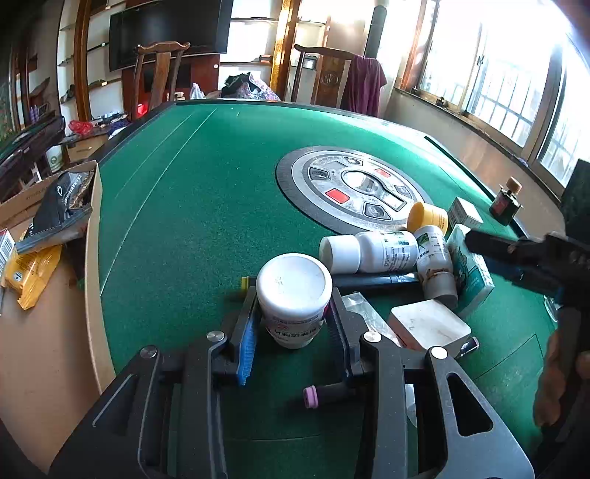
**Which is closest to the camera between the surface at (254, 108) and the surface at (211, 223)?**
The surface at (211, 223).

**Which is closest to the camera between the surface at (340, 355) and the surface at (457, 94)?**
The surface at (340, 355).

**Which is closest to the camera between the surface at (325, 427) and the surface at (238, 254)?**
The surface at (325, 427).

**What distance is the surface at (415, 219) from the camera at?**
20.8 cm.

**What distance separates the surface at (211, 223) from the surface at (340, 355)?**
16.1 cm.

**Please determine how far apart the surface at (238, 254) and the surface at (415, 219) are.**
17.6 cm.

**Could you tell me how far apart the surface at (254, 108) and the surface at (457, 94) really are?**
170.6 cm.

